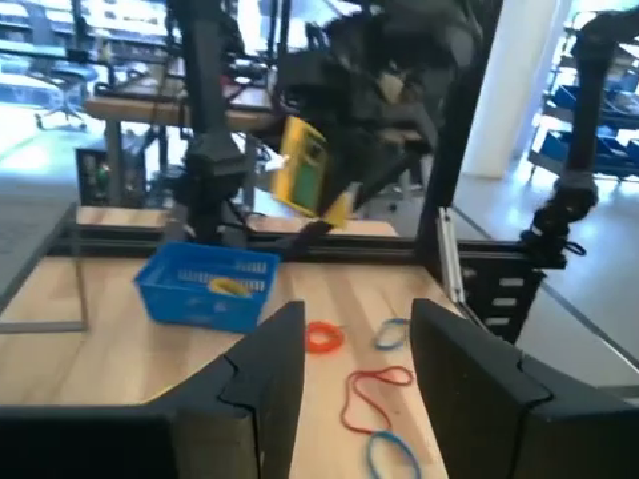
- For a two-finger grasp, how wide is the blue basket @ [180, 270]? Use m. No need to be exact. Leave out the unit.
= 0.16
